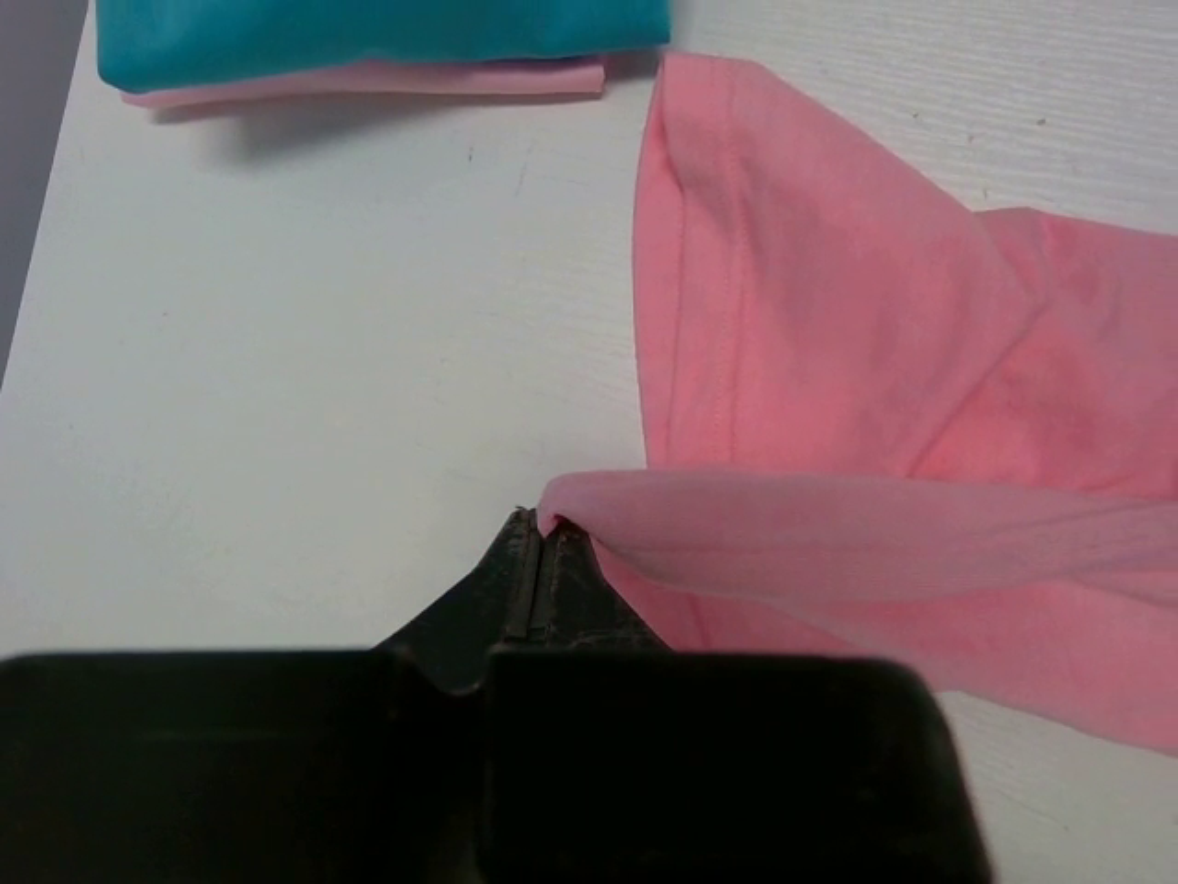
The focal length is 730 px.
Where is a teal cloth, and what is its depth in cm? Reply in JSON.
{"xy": [157, 45], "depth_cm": 24.5}
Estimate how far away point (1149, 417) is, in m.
0.21
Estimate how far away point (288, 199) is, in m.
0.31
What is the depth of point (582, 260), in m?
0.27
